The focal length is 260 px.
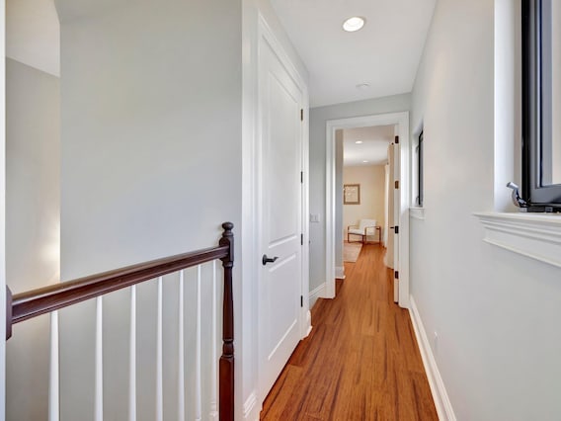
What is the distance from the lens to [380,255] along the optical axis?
6.53 meters

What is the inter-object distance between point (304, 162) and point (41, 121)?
108 inches

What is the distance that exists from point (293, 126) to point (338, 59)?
812 millimetres

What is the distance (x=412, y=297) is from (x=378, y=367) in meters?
1.16

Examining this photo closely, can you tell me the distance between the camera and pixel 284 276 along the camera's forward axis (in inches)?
78.2

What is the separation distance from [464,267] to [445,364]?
2.19 feet

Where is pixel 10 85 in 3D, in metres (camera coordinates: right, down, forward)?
(-2.58, -1.19, 2.44)

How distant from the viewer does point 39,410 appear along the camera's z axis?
244 cm

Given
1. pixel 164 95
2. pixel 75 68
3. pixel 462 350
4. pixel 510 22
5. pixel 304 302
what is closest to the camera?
pixel 510 22

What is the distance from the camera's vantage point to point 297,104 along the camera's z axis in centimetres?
229

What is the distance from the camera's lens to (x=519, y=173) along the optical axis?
0.88 m

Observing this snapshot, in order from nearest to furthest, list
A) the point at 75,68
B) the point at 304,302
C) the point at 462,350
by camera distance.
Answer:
the point at 462,350 → the point at 75,68 → the point at 304,302

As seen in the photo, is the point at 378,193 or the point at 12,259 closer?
the point at 12,259

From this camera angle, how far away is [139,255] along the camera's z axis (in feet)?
5.30

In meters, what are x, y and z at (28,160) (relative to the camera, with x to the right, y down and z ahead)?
(-2.53, -0.50, 2.56)

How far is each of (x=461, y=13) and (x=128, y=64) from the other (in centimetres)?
188

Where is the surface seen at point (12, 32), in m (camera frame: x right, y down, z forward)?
(-2.16, -1.44, 2.06)

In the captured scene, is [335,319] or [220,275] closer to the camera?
[220,275]

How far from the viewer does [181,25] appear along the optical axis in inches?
59.3

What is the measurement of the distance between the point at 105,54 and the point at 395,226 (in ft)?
10.6

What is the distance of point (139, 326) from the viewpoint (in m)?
1.61

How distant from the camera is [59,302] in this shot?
68 cm

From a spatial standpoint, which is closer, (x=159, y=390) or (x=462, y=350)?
(x=159, y=390)
